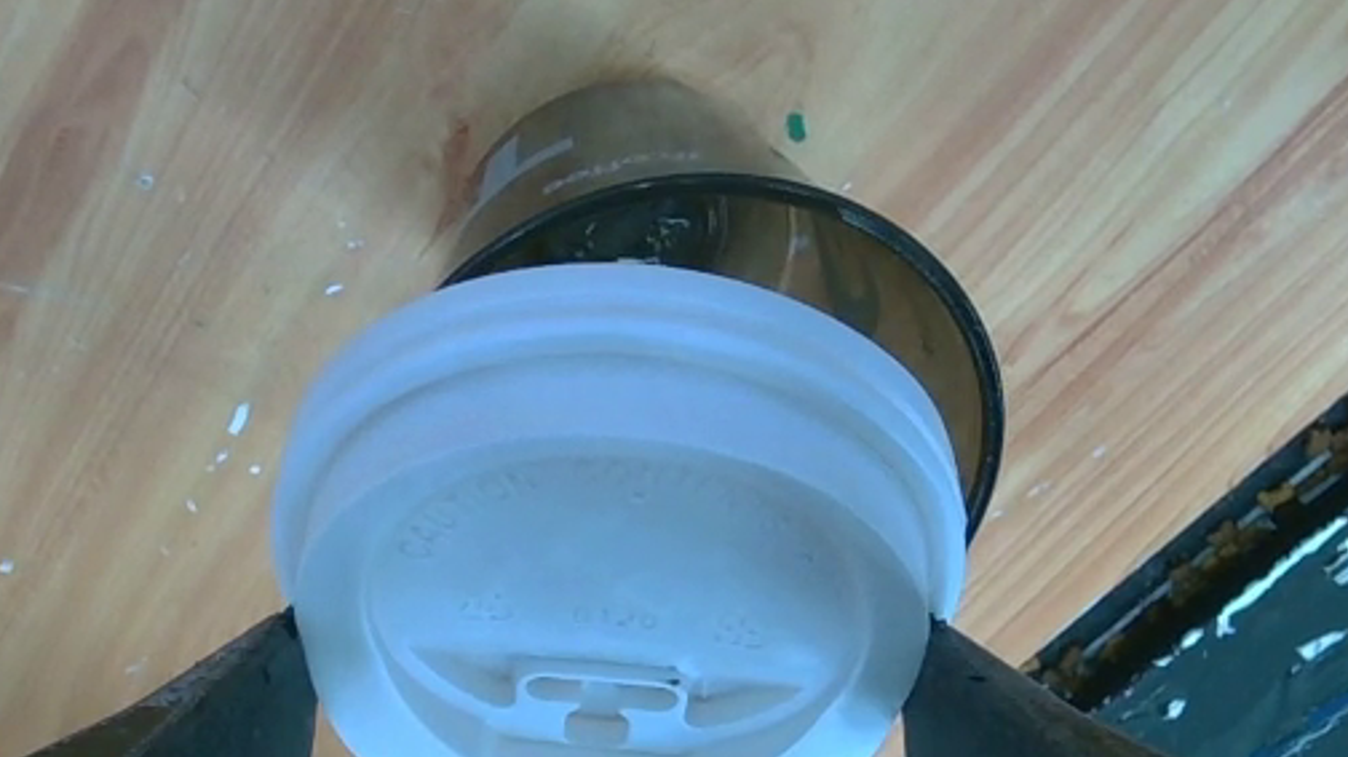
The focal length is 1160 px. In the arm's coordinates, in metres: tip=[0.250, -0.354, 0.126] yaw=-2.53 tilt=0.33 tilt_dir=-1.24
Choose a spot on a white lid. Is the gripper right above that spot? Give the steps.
White lid: at (621, 509)
Where the gripper would land: (611, 635)
Error right in the picture ≈ -0.001 m
Error up in the picture ≈ 0.028 m
Picture right, in the arm's axes = (cos(yaw), sin(yaw)) = (cos(-2.53), sin(-2.53)) = (-0.819, -0.574)
Picture up, in the arm's axes = (-sin(yaw), cos(yaw)) = (0.574, -0.819)
Move = error right × picture right + error up × picture up = -0.001 × (-0.819, -0.574) + 0.028 × (0.574, -0.819) = (0.017, -0.022) m
Target = tip + move = (0.250, -0.354) + (0.017, -0.022) = (0.267, -0.376) m
Length of the move = √(0.017² + (-0.022)²) = 0.028 m
Lined up (within 0.02 m)? 0.028 ≥ 0.02, so no
